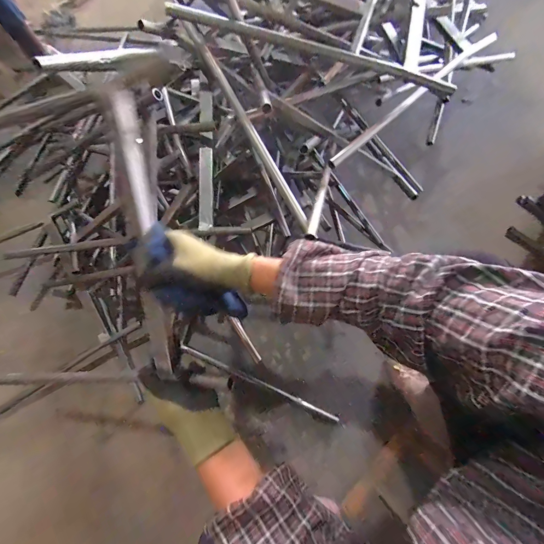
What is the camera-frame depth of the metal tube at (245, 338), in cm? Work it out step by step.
Opposite edges: (231, 316), (258, 364)
Actual span parallel to the image plane ≈ 13.3 cm
Span in pixels = √((258 − 231)² + (364 − 316)²) = 55 px
Focal length ≈ 280 px
Depth = focal length × actual span / span in pixels = 280 × 13.3 / 55 = 67.7 cm
